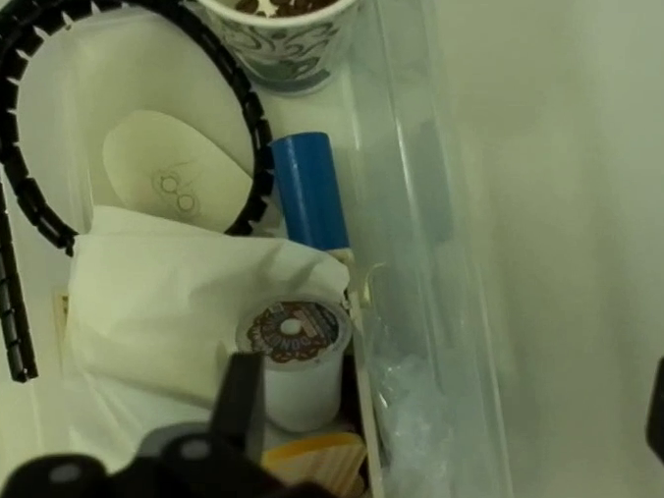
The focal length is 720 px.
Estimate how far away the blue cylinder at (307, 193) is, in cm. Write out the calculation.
True size ≈ 2.9 cm
Opposite edges: (280, 199), (338, 188)
Size in the image = √((338 − 280)² + (199 − 188)²) = 59 px
Depth = focal length × true size ÷ size in the image = 720 × 2.9 ÷ 59 = 35.4 cm
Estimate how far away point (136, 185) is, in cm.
37.1
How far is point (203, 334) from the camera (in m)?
0.314
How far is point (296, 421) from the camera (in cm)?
31.7
